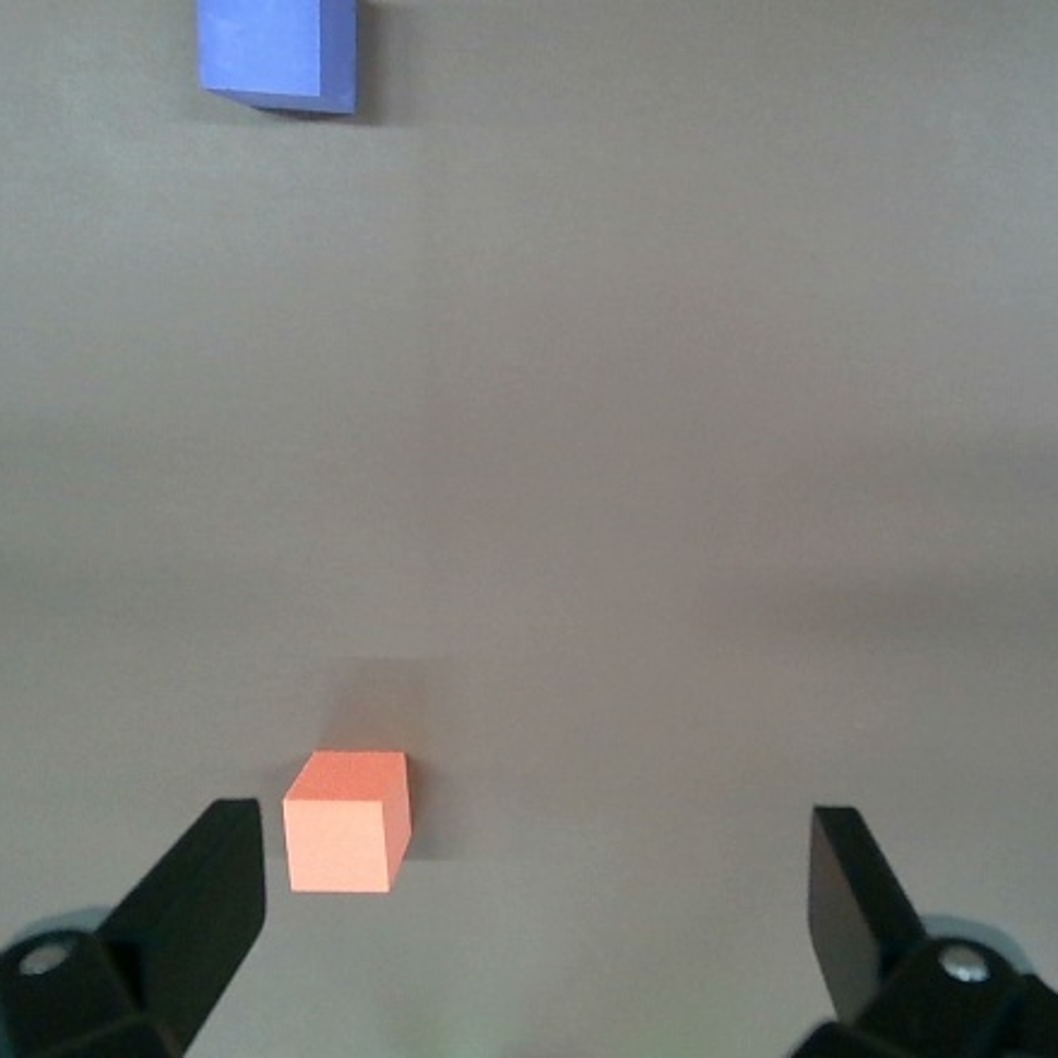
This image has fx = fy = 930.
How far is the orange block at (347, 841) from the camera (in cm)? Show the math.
Actual span ≈ 8.4 cm
Endpoints: (347, 751), (347, 890)
Span in the image = 890 - 751 = 139 px
Distance from the camera = focal length · actual span / span in the image = 930 · 8.4 / 139 = 56.2 cm
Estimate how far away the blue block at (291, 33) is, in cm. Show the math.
Actual span ≈ 7.7 cm
Endpoints: (198, 33), (354, 33)
Span in the image = 354 - 198 = 156 px
Distance from the camera = focal length · actual span / span in the image = 930 · 7.7 / 156 = 45.9 cm
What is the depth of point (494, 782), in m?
0.610
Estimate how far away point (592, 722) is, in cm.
59.8
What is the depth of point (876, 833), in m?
0.615
